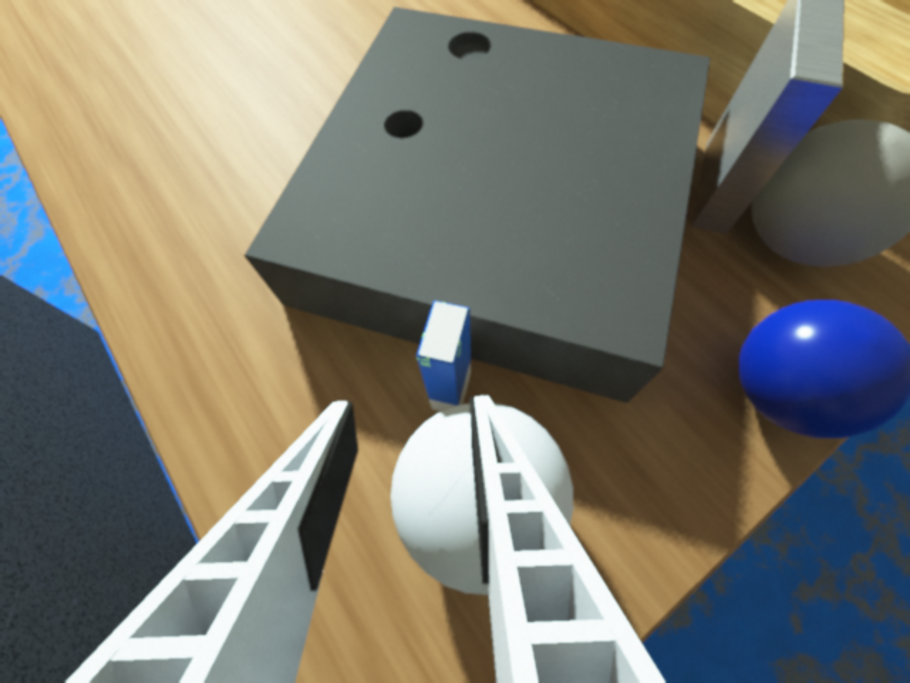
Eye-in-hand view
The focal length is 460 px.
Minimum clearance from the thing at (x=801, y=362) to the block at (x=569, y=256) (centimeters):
4 cm
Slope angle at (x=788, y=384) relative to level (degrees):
64 degrees
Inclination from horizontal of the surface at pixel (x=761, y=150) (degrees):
90 degrees
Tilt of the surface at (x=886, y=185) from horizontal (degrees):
36 degrees
